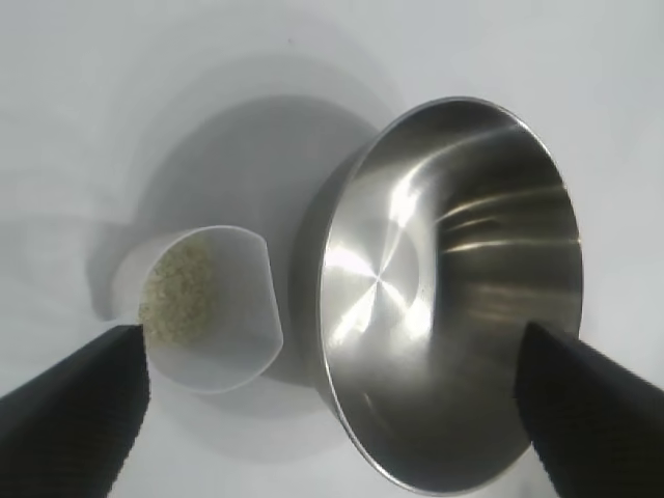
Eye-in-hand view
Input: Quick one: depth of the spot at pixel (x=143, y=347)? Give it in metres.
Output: Close to 0.123 m.
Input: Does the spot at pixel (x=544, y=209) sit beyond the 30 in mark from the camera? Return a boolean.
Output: false
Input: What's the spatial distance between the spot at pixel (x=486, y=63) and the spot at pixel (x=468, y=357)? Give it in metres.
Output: The distance is about 0.253 m.
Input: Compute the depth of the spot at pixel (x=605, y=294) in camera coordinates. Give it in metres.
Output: Its depth is about 0.564 m.
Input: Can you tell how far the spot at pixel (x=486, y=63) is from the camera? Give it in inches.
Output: The camera is 18.5 in from the spot at pixel (x=486, y=63).
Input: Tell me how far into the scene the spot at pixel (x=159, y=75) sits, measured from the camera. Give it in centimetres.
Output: The camera is 31.0 cm from the spot at pixel (x=159, y=75).
